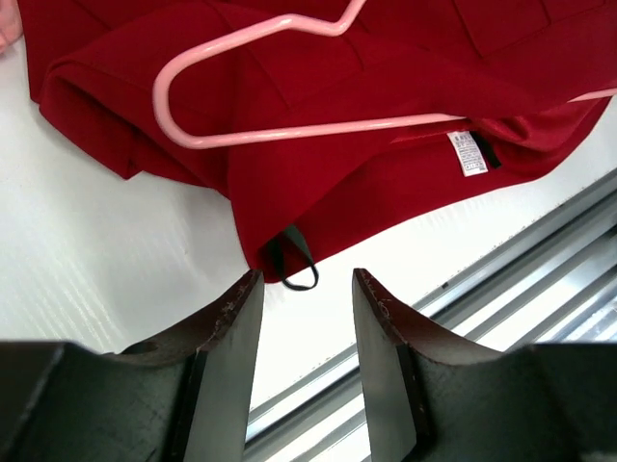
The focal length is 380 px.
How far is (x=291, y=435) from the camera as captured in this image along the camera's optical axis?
229mm

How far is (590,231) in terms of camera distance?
311mm

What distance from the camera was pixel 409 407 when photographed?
6.8 cm

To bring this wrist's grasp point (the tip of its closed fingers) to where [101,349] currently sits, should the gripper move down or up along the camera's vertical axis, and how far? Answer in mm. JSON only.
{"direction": "down", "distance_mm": 43}

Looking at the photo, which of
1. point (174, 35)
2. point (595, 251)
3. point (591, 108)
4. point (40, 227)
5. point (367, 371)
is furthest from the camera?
point (595, 251)

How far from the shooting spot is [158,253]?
205 millimetres

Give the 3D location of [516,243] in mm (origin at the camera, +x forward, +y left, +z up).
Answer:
(286, -156, -7)

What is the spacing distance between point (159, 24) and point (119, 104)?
3.8 cm

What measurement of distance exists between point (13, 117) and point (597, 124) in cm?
40.7

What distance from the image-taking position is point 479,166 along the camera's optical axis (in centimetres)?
24.9

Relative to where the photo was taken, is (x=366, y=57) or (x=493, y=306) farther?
(x=493, y=306)

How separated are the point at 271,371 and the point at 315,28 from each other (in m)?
0.182

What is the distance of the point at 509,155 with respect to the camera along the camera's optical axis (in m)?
0.268

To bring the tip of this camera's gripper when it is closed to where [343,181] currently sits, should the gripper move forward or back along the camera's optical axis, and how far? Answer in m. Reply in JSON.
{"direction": "forward", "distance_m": 0.056}

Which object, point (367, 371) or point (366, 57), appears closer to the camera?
point (367, 371)

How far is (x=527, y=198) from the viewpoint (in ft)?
0.942

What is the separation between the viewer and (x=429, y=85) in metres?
0.174

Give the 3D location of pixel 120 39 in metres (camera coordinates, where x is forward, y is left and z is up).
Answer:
(0.156, 0.080, 0.081)

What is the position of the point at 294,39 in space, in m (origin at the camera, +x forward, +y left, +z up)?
(0.157, 0.007, 0.081)

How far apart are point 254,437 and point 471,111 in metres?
0.220

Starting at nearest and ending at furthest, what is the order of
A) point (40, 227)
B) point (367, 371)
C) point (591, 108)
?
point (367, 371), point (40, 227), point (591, 108)

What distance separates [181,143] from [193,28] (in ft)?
0.180

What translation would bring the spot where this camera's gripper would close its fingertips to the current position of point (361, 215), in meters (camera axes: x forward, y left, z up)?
(0.053, -0.028, 0.028)

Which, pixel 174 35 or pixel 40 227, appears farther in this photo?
pixel 40 227

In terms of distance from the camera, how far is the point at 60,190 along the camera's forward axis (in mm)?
190

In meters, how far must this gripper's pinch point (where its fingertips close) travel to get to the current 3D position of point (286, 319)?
0.086

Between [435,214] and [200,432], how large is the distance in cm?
22.5
